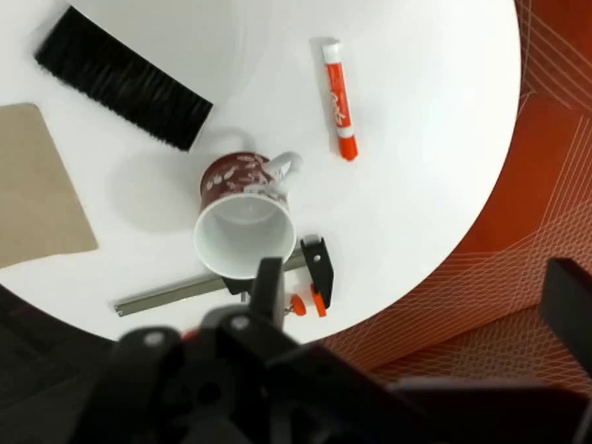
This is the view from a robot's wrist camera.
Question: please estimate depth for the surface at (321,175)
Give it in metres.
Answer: 0.516 m.

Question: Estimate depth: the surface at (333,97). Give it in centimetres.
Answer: I'd estimate 46.1 cm.

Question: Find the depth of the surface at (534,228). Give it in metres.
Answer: Approximately 0.947 m.

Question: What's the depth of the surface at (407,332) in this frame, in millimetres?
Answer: 1064 mm.

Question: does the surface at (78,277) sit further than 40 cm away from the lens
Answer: yep

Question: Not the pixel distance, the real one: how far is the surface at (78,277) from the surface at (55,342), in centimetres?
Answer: Straight line: 109.1 cm.

